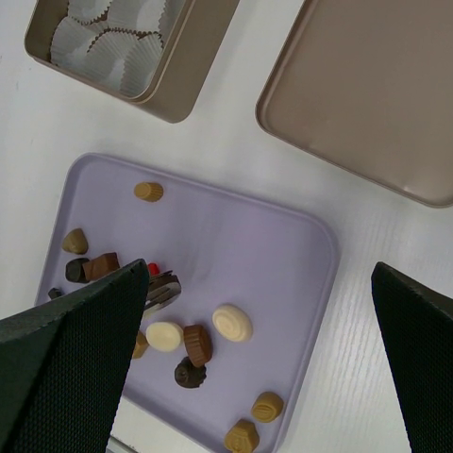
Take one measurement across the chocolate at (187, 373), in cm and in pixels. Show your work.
Real span ≈ 2.7 cm
Edges: (176, 367), (202, 382)
Span in the image = √((202 − 176)² + (382 − 367)²) = 30 px
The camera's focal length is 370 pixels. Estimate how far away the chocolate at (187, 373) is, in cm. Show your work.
Distance from the camera = focal length × real span / span in the image = 370 × 2.7 / 30 = 33.3 cm
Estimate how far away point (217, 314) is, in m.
0.32
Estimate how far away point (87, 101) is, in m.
0.41
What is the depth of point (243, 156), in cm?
33.6
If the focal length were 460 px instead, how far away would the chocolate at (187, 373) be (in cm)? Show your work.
Distance from the camera = focal length × real span / span in the image = 460 × 2.7 / 30 = 41.4 cm
